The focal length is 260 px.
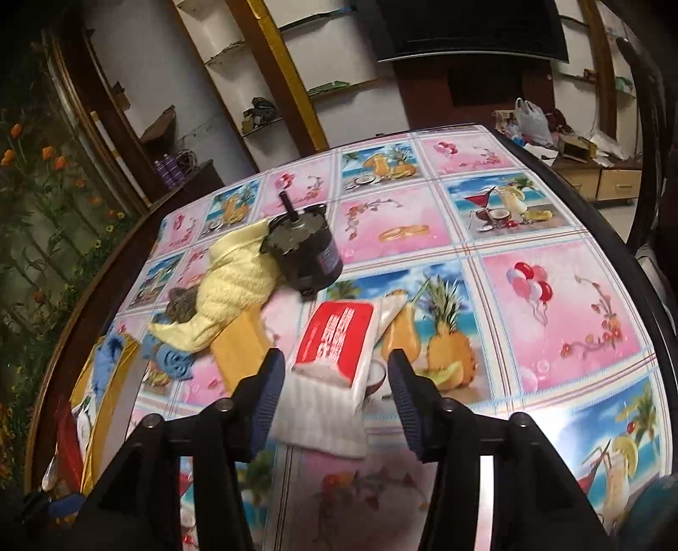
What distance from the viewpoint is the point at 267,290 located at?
9.52 inches

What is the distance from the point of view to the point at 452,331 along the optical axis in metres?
0.173

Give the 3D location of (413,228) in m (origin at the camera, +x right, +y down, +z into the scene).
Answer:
(0.081, -0.062, 0.261)

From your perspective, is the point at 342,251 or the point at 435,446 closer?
the point at 435,446

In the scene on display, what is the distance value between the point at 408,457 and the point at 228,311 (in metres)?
0.185

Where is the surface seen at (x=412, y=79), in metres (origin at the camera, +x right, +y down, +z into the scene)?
(0.406, -1.109, 1.026)

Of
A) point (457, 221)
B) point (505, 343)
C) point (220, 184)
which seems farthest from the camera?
point (220, 184)

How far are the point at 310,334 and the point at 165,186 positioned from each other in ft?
5.206

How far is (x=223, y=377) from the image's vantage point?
7.49 inches

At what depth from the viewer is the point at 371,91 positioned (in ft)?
3.679

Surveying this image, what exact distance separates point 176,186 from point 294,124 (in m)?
0.772

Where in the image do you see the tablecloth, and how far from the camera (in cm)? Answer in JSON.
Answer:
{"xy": [550, 297], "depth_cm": 15.4}

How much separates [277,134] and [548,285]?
1523 mm

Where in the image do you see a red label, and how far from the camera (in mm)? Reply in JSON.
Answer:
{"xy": [335, 339], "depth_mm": 161}

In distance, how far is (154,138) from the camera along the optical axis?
1.064 meters

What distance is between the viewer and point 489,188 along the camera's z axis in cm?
26.4

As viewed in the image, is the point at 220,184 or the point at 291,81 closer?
the point at 291,81

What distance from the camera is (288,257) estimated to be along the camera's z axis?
0.703 feet

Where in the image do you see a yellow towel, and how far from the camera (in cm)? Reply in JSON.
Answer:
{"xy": [231, 288], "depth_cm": 22.0}

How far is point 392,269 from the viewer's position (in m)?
0.233
